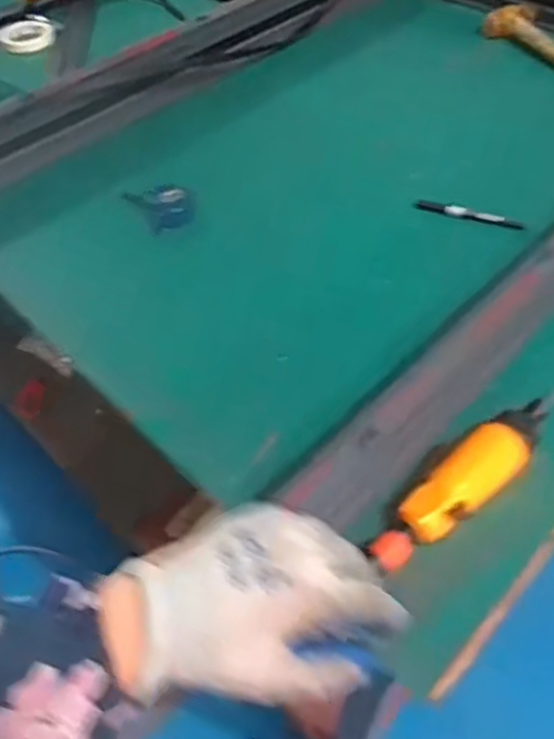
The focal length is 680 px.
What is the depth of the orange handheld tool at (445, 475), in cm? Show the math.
Opposite edges: (366, 555), (550, 403)
Physical size across the line of sight ~ 21.3 cm
Size in pixels = sqrt((550 - 366)**2 + (555 - 403)**2) = 239 px
Depth = focal length * physical size / size in pixels = 680 * 21.3 / 239 = 60.6 cm
